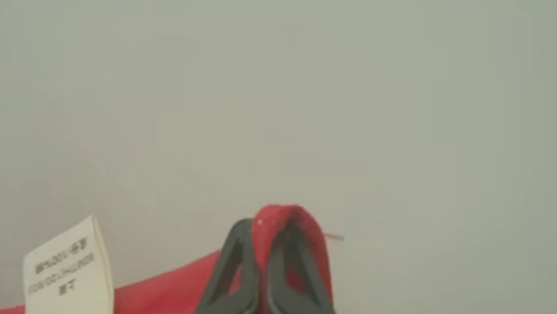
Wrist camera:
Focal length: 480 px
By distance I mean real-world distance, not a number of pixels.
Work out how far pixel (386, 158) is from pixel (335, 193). 1.7 in.
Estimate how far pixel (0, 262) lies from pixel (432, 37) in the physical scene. 15.2 in.
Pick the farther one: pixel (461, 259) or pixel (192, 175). Pixel (192, 175).
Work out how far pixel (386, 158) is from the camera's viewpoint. 13.0 in.
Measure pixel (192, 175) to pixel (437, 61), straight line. 7.7 in.
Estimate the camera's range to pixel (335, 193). 13.0 in.
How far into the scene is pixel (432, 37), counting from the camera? 13.3 in.
